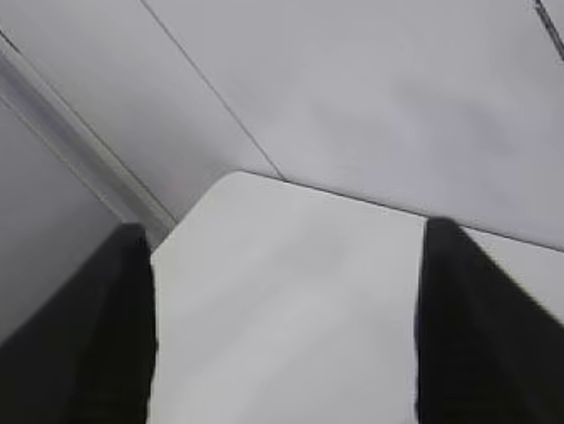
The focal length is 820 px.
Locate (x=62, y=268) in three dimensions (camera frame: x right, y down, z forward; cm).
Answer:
(-30.5, 7.7, 116.8)

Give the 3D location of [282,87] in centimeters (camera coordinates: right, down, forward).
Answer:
(0.0, -9.4, 62.0)

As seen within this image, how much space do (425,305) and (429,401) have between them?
1.3 centimetres

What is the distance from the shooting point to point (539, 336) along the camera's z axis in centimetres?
8.9

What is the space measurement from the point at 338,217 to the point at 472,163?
0.199 m

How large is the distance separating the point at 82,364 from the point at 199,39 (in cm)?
58.2

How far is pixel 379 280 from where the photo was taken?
0.631 meters

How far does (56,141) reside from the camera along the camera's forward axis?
1111mm

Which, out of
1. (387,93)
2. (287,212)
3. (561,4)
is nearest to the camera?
(561,4)

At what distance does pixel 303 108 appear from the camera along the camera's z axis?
62.7 centimetres

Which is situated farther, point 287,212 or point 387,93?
point 287,212

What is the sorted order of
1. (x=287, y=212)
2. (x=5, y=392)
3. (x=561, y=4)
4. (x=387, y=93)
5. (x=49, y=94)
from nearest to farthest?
(x=5, y=392) < (x=561, y=4) < (x=387, y=93) < (x=287, y=212) < (x=49, y=94)

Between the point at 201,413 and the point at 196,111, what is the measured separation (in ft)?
0.940

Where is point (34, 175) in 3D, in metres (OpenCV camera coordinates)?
(-0.332, -0.050, 1.108)

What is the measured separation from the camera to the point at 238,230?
2.582 feet

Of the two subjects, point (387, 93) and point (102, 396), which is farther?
point (387, 93)

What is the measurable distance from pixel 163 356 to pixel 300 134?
0.733 feet

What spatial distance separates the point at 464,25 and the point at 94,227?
0.853 metres

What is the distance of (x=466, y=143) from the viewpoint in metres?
0.512

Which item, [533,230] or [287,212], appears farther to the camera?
[287,212]

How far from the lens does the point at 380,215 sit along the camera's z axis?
68.0 cm

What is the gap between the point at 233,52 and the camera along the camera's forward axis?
627mm

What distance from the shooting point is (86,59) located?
88.0 centimetres
